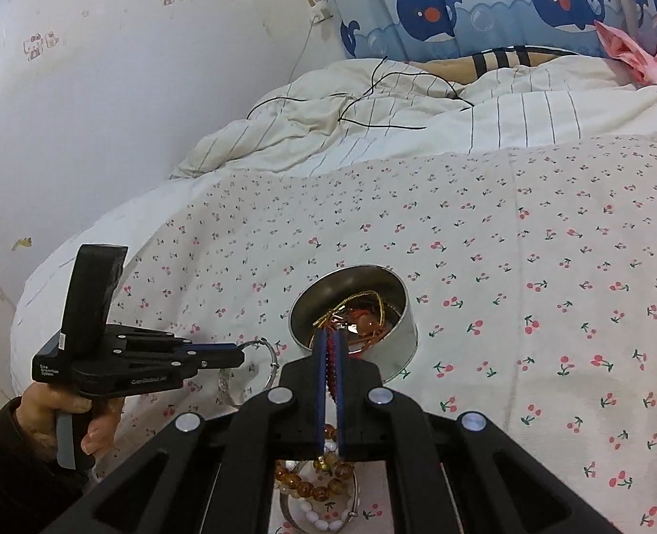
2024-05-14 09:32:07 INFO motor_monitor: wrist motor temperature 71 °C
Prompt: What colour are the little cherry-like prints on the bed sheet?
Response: The little prints are red.

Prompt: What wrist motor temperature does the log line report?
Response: The log line reports a wrist motor temperature of 71 °C.

Prompt: If I'm looking through this camera, how far away is the striped duvet at x=425, y=106? In mm, please.
Response: About 649 mm.

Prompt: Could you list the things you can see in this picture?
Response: In view are a bed with a patterned sheet and striped bedding, a whale-print fabric, a metal tin with jewellery in it, beaded bracelets, metal rings, a thin black cord, a hand holding a black gripper, and another black gripper in front.

Prompt: Distance of pixel x=423, y=242 from the lens? In mm, please.
Response: About 323 mm.

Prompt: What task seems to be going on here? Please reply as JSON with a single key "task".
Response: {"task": "handling jewellery on a bed with hand-held grippers"}

